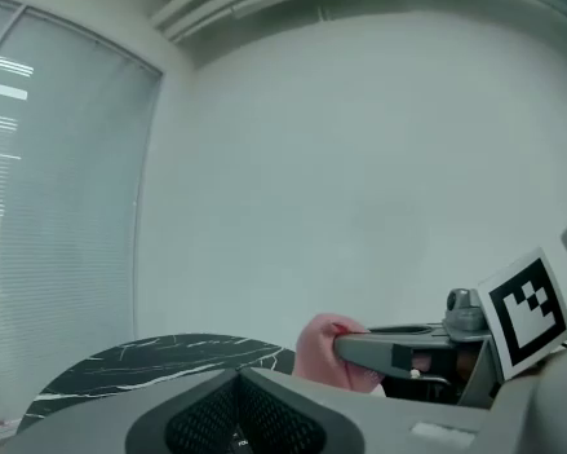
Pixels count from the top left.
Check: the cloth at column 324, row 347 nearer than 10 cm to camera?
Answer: no
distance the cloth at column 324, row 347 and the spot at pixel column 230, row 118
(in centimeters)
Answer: Somewhere around 124.5 cm.
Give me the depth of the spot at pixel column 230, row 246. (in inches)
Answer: The depth is 37.1 in.
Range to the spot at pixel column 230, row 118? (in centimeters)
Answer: Roughly 109.0 cm from the viewpoint.
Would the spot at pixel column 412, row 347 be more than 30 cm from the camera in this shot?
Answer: no
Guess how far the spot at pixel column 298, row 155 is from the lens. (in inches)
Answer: 38.5 in from the camera.
